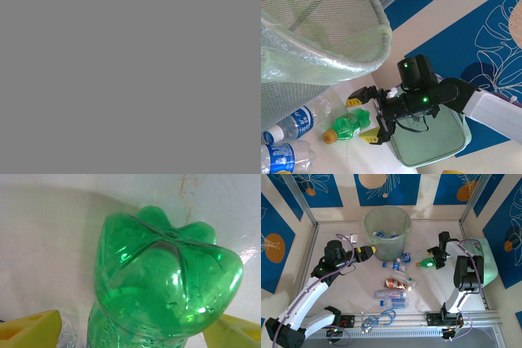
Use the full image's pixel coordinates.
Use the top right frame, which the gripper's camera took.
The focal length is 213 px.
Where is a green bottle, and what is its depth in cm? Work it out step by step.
Position in the image: (351, 124)
Endpoints: (341, 116), (352, 137)
Size in pixels = √((352 − 341)² + (137 − 116)²) = 24 px
Real size ≈ 5.6 cm
Distance = focal length × real size ÷ size in pixels = 213 × 5.6 ÷ 24 = 49.7 cm
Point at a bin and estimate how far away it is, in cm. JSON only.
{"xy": [299, 44], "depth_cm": 13.5}
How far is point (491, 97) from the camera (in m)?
0.378
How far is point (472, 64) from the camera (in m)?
0.690
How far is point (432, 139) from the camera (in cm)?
62.3
